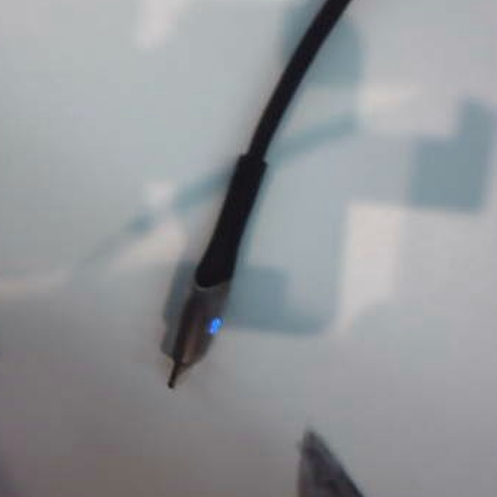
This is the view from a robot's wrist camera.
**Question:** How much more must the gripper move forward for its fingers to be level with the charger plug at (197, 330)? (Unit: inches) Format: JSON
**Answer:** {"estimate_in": 1.5}

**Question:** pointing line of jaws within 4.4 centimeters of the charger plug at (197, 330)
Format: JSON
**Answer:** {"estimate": true}

